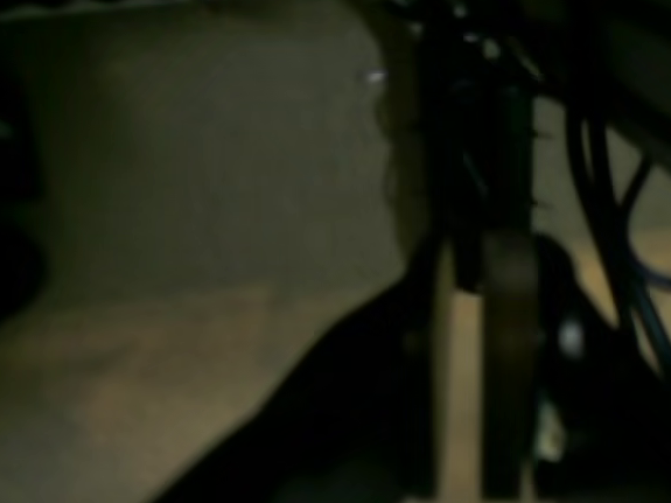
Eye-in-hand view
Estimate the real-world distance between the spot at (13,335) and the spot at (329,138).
43.3 centimetres
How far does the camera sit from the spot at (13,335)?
81.6 centimetres
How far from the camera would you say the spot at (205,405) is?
88.0 centimetres
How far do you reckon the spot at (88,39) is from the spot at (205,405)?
45.6 centimetres
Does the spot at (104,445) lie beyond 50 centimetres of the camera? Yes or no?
yes
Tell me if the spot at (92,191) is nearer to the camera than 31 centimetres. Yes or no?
no
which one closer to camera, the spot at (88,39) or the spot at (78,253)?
the spot at (88,39)
